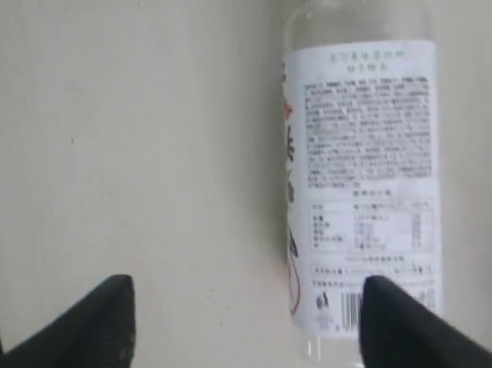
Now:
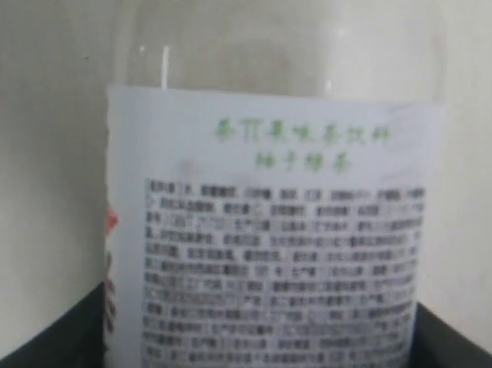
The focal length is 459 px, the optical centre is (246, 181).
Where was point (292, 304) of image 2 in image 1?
[369, 131]
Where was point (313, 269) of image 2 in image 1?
[377, 115]
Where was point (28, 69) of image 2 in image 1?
[236, 79]
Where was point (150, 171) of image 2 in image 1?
[305, 81]
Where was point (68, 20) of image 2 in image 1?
[255, 52]
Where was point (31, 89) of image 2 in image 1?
[238, 89]
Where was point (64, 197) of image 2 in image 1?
[254, 145]
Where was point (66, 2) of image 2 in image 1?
[254, 44]
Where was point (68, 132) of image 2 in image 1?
[256, 109]
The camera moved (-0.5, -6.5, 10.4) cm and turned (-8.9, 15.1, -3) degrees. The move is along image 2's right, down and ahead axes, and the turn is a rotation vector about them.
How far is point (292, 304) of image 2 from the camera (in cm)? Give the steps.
Same point in image 1: (369, 131)
Lens distortion: small
Without the rotation = (369, 131) rotated by (8.9, -15.1, 3) degrees = (251, 63)
Disparity in y = 63 - 304 = -241 px
Pixels from centre = 63 - 181 = -118 px
Depth = (focal length · move down - pixels from centre · move ahead) / disparity = (459 · (-6.5) - (-118) · 10.4) / (-241) = (-2983.5 - (-1227.2)) / (-241) = -1756.3 / (-241) = 7.3 cm
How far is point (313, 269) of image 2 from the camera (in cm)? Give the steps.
Same point in image 1: (377, 115)
Lens distortion: small
Without the rotation = (377, 115) rotated by (8.9, -15.1, 3) degrees = (260, 48)
Disparity in y = 48 - 269 = -221 px
Pixels from centre = 48 - 181 = -133 px
Depth = (focal length · move down - pixels from centre · move ahead) / disparity = (459 · (-6.5) - (-133) · 10.4) / (-221) = (-2983.5 - (-1383.2)) / (-221) = -1600.3 / (-221) = 7.2 cm
